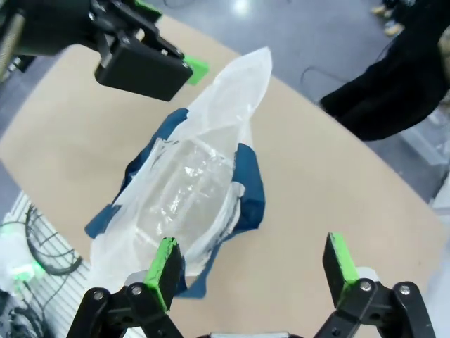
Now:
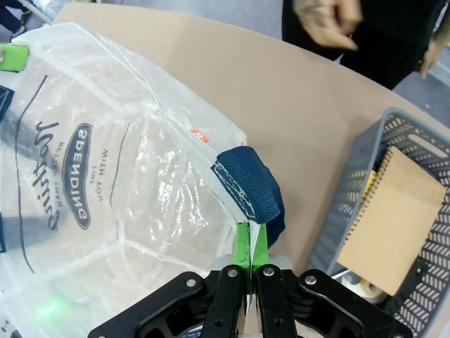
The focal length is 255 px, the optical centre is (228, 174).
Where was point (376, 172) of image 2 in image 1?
hidden
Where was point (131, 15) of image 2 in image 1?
[186, 39]
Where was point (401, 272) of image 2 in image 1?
hidden
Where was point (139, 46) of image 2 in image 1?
hidden
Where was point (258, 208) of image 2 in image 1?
moved
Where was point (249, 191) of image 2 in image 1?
moved
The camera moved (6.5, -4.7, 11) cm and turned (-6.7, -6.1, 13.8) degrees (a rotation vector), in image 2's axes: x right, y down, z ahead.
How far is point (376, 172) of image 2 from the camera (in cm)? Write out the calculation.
In image 1: hidden, so can't triangulate
Depth by eye ≈ 32.4 cm
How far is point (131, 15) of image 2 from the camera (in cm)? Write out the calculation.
In image 1: (186, 39)
Lens distortion: too large to triangulate
Depth by eye ≈ 41.0 cm
